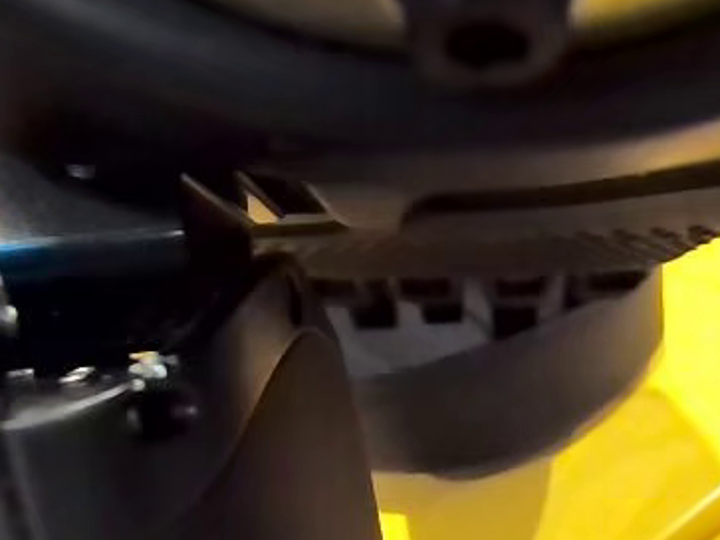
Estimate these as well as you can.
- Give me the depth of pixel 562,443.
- About 13.2 centimeters.
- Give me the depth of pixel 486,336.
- About 13.3 centimeters.
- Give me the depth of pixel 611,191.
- About 6.5 centimeters.
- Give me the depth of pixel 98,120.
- About 5.6 centimeters.
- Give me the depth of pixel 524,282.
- About 10.8 centimeters.
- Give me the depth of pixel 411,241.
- About 7.7 centimeters.
